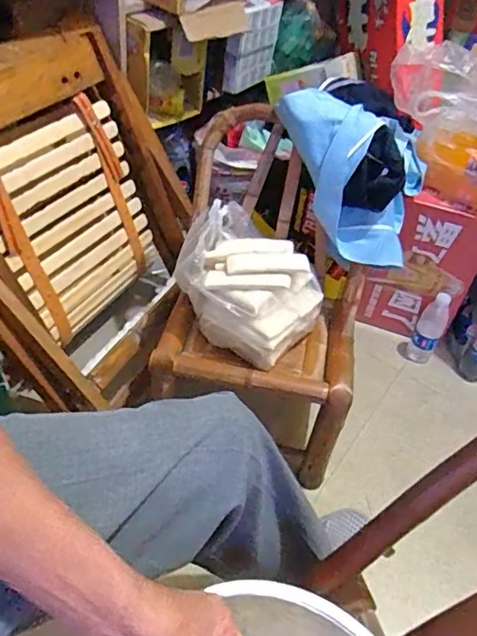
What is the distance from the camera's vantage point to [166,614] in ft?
1.34

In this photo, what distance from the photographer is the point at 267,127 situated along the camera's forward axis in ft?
3.78

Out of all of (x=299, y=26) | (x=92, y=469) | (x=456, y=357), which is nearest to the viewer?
(x=92, y=469)

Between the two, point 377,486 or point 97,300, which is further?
point 97,300

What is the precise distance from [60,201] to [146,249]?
0.26 metres

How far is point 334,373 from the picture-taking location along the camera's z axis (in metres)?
0.97

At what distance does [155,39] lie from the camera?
3.689 feet

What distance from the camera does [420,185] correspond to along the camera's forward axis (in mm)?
1134

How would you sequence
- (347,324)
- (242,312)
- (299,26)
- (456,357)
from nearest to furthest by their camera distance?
(242,312) → (347,324) → (456,357) → (299,26)

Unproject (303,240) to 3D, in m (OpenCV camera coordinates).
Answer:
(0.156, -0.186, 1.252)

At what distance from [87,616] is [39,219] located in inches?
33.21

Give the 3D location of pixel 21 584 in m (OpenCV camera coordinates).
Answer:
(-0.160, 0.195, 0.406)

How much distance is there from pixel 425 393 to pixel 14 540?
41.77 inches

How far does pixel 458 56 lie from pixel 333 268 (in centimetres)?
55.1

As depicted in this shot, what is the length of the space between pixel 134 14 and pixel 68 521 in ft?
3.48

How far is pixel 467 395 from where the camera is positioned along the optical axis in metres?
1.25

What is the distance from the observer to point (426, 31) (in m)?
1.29

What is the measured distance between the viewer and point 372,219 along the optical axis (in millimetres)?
949

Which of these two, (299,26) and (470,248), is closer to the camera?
(470,248)

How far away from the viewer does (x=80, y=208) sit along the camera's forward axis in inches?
44.31

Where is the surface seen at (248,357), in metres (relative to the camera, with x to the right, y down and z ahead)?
(0.019, 0.069, 0.964)

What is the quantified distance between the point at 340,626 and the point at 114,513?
0.29 m

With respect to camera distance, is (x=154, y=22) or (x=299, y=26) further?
(x=299, y=26)
